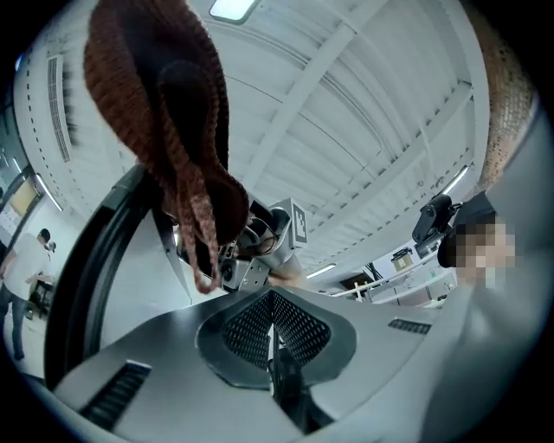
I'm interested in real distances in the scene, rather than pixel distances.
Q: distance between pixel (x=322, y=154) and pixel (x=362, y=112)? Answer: 55.5 cm.
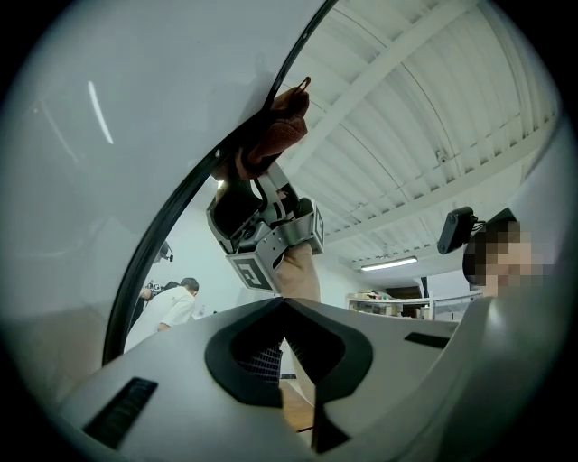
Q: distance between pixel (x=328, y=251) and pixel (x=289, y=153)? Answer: 240.2 cm.
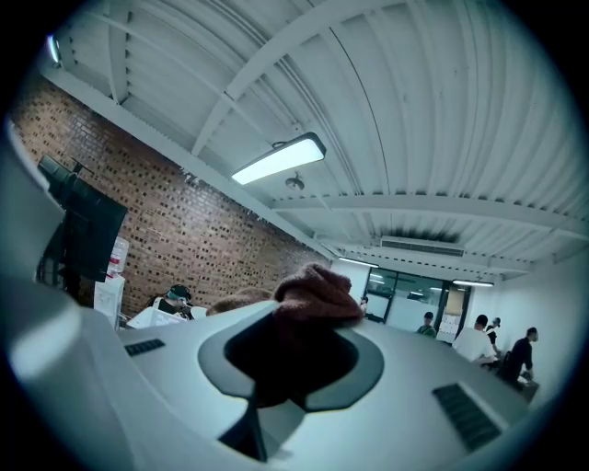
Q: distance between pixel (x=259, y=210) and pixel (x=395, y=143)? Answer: 219.7 cm.
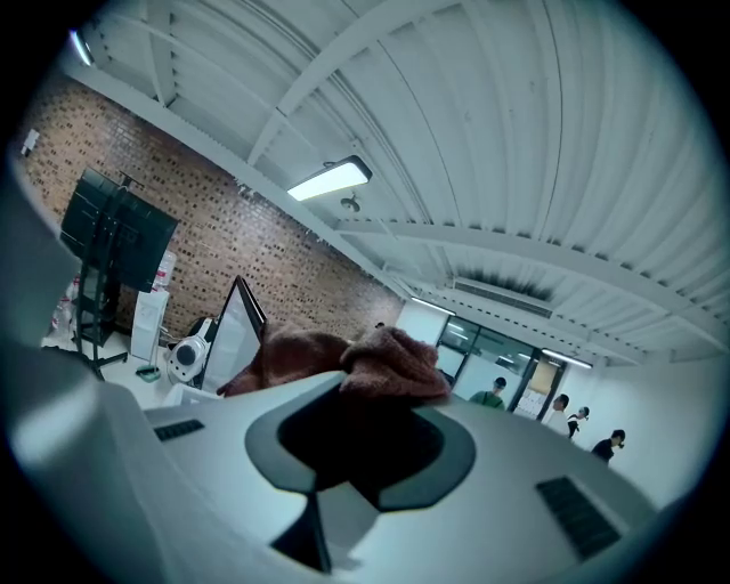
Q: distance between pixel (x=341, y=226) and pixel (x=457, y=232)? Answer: 184.5 cm.
